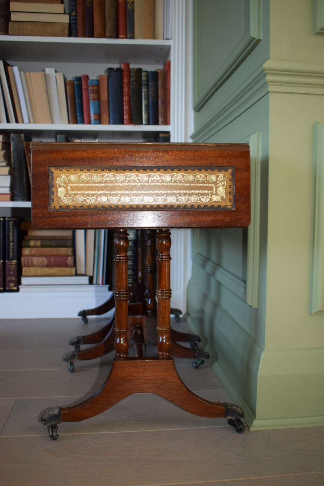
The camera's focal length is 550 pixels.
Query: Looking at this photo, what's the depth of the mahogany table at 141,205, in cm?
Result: 107.6 cm
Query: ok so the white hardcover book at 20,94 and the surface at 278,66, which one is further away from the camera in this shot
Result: the white hardcover book at 20,94
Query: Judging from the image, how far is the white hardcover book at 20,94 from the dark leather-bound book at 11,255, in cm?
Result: 50.1 cm
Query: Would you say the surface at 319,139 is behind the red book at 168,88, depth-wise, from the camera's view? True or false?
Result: false
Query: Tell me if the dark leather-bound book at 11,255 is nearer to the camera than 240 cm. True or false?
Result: true
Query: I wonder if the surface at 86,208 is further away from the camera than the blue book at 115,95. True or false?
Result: false
